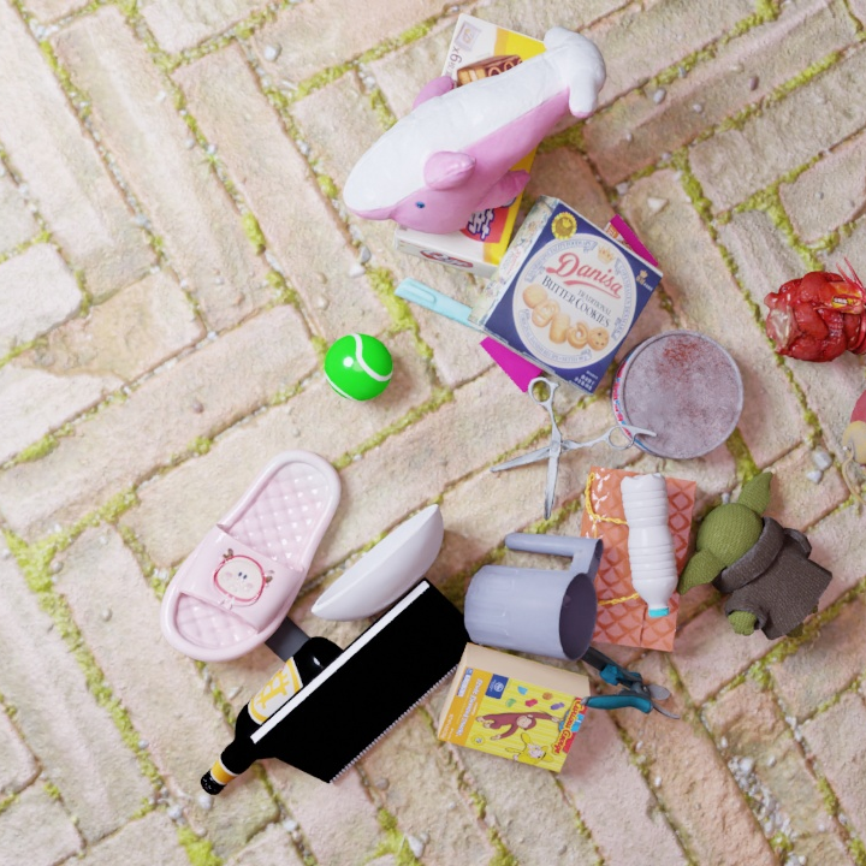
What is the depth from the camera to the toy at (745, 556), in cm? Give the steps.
Edge pixels: (708, 511), (798, 626)
Physical size across the line of sight: about 14.9 cm
Size in pixels = sqrt((798 - 708)^2 + (626 - 511)^2) = 146 px
Focal length: about 1100 px
Distance from the camera = focal length * physical size / size in pixels = 1100 * 14.9 / 146 = 112.3 cm
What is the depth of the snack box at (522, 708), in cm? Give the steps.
Edge pixels: (448, 690), (580, 726)
Physical size across the line of sight: about 13.4 cm
Size in pixels = sqrt((580 - 448)^2 + (726 - 690)^2) = 137 px
Distance from the camera = focal length * physical size / size in pixels = 1100 * 13.4 / 137 = 107.6 cm
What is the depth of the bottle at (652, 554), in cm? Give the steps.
Edge pixels: (642, 475), (659, 617)
Physical size across the line of sight: about 13.8 cm
Size in pixels = sqrt((659 - 642)^2 + (617 - 475)^2) = 143 px
Distance from the camera = focal length * physical size / size in pixels = 1100 * 13.8 / 143 = 106.2 cm
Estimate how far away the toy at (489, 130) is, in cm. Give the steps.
Edge pixels: (574, 31), (397, 223)
Physical size across the line of sight: about 23.7 cm
Size in pixels = sqrt((574 - 397)^2 + (223 - 31)^2) = 261 px
Distance from the camera = focal length * physical size / size in pixels = 1100 * 23.7 / 261 = 99.9 cm
